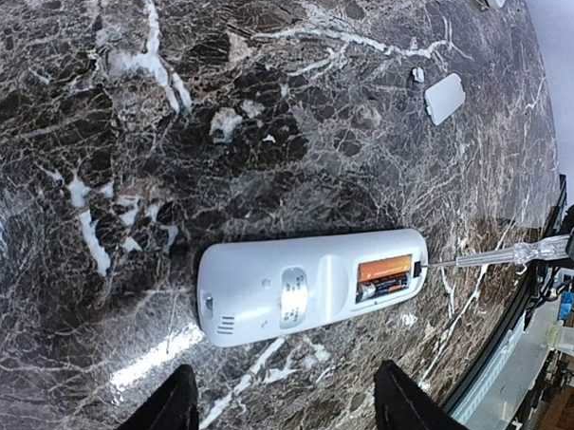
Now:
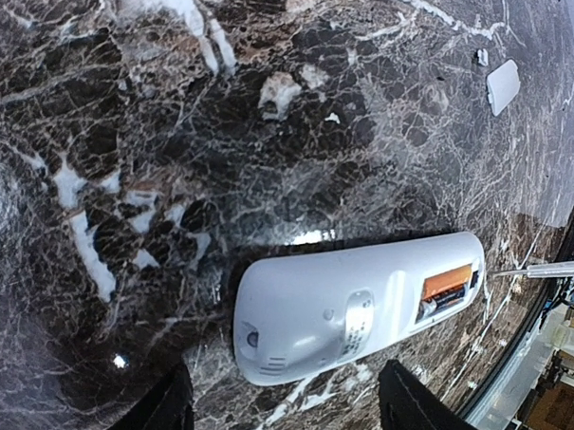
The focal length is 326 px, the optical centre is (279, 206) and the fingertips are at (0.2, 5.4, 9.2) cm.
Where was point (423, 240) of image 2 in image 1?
[361, 234]
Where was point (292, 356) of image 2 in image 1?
[239, 316]
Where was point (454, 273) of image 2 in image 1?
[391, 261]
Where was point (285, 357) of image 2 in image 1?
[233, 316]
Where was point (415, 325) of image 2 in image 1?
[355, 304]
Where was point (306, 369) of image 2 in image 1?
[253, 329]
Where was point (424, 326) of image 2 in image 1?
[366, 306]
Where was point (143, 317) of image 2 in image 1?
[130, 289]
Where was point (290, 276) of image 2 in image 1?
[235, 255]
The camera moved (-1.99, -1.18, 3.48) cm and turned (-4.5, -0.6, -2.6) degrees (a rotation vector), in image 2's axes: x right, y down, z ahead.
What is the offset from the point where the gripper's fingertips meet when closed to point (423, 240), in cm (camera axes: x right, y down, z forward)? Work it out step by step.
Match in image 1: (361, 234)
Lens distortion: too large to triangulate
Depth by eye ≈ 13.4 cm
Right of the camera ≈ 6.4 cm
Down from the camera ≈ 1.5 cm
Offset = (right, down, depth) − fingertips = (6.4, 1.5, 13.4) − (0.2, 5.4, 9.2) = (6.2, -3.9, 4.2) cm
Would the fingertips close on that exact spot? no
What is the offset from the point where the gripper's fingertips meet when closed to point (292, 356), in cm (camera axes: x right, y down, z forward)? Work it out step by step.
Match in image 1: (239, 316)
Lens distortion: noticeable, but triangulation still works here
Corrected for the turn = (239, 316) rotated by (4.5, 0.6, 2.6) degrees = (239, 286)
Shift in y = 286 − 356 = -70 px
Pixels from centre = 286 − 206 = 80 px
Depth = (focal length × move down − pixels from centre × move ahead) ÷ shift = (326 × (-1.18) − 80 × 3.48) ÷ (-70) = (-384.68 − 278.4) ÷ (-70) = -663.08 ÷ (-70) = 9.5 cm
Right of the camera ≈ 0.4 cm
Down from the camera ≈ 4.7 cm
Offset = (right, down, depth) − fingertips = (0.4, 4.7, 9.5) − (0.2, 5.4, 9.2) = (0.2, -0.7, 0.3) cm
Would the fingertips close on that exact spot? maybe
